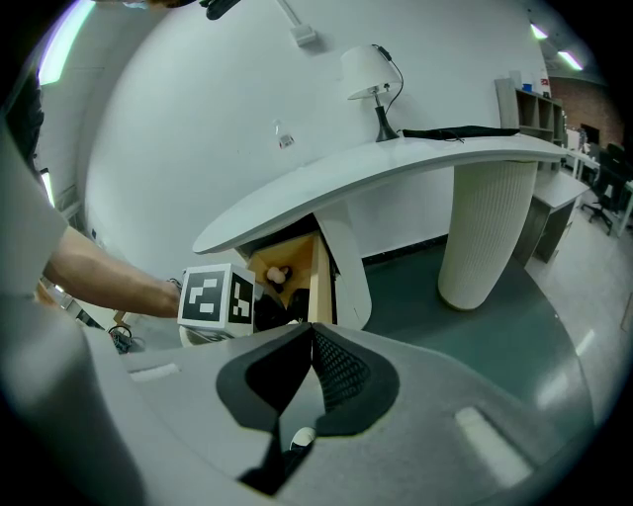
**Do you think pixel 346,158 or pixel 270,124 is closer to the camera?**
Pixel 346,158 is nearer the lens.

**What's the camera's distance to pixel 389,162?**
Roughly 22.0 cm.

**How far back from the lens is pixel 360,238?**
The camera is 91.9 cm from pixel 360,238.

